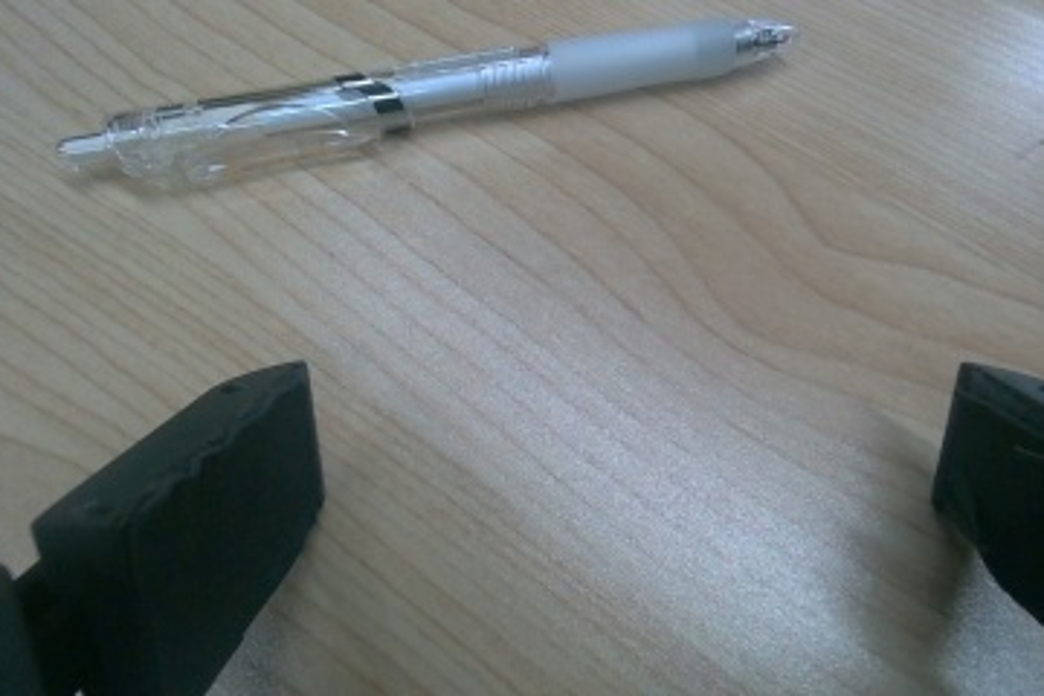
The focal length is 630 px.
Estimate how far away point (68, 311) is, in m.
0.112
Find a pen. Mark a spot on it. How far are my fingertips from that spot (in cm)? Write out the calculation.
Where the fingertips would meet: pixel (619, 383), depth ≈ 11.2 cm
Pen: pixel (181, 143), depth ≈ 11.9 cm
Forward = object depth − fingertip depth = 11.9 − 11.2 = 0.7 cm
Right of the fingertips ≈ -8.3 cm
Down from the fingertips ≈ -4.5 cm
Straight-line distance = √(forward² + right² + down²) = √(0.7² + (-8.3)² + (-4.5)²) = 9.5 cm
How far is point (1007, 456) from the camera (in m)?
0.072
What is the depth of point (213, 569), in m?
0.063
